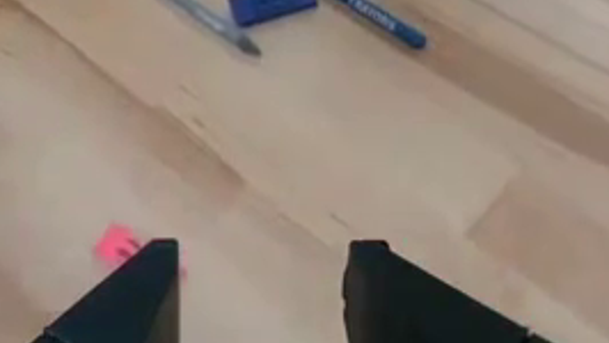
The real-world distance between pixel x=518, y=170 and pixel x=111, y=152 is approximately 21.9 cm.
The camera's distance to pixel x=111, y=152 comes out to 41.8 cm.
distance from pixel x=184, y=5 to pixel x=156, y=33 is roughly 2.4 cm
The distance between the lens and pixel x=156, y=33 is 44.4 cm.
